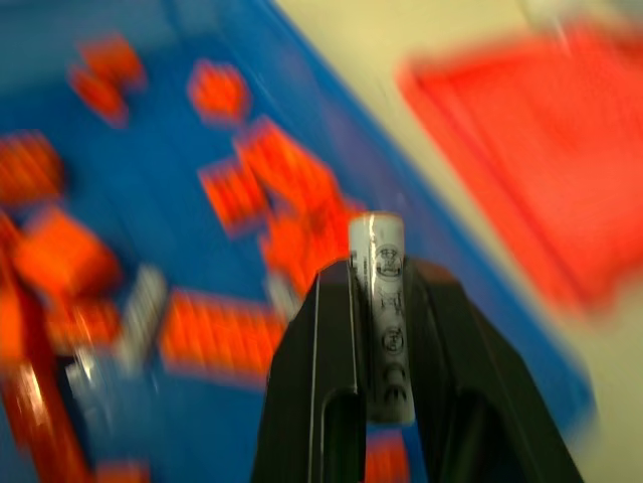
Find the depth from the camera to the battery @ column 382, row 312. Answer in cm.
approx. 8.5 centimeters

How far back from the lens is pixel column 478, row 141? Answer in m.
approx. 0.297 meters

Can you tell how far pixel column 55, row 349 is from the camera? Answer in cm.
approx. 18.2 centimeters

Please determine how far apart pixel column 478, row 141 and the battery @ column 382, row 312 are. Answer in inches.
approx. 10.0 inches

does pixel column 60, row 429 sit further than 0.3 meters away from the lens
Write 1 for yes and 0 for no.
0

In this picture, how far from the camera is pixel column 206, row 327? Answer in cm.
approx. 20.0 centimeters

